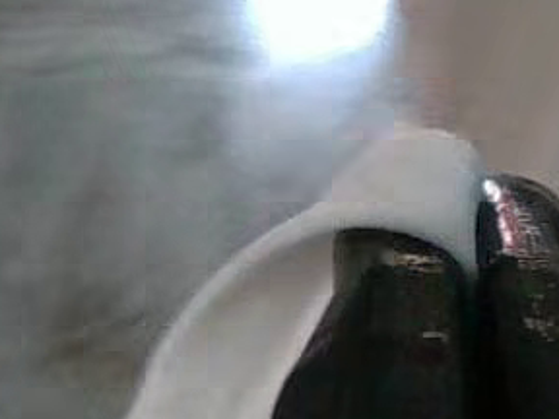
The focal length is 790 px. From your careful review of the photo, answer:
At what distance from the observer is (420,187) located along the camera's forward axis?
0.273ft

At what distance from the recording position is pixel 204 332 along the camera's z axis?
0.11 meters

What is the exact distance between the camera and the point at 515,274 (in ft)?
0.23

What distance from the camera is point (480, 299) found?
7.0 cm

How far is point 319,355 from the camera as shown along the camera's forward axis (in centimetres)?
6.3

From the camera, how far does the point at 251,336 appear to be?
106mm

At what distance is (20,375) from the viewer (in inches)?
40.46
